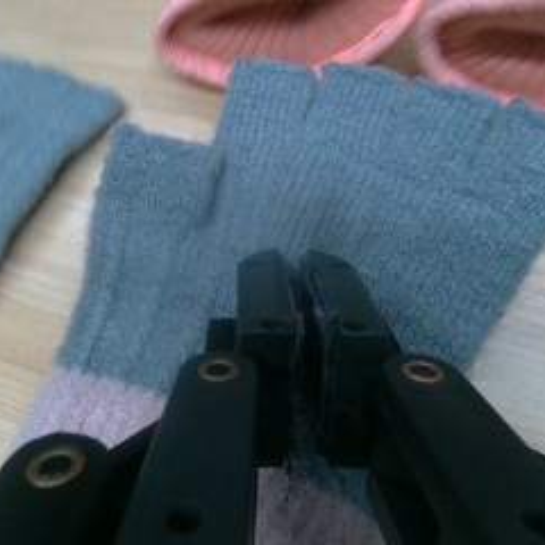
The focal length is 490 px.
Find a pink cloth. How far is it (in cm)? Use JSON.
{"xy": [312, 32], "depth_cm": 17.9}
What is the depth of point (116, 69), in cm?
21.6
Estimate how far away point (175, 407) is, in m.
0.064
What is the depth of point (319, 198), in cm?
10.6
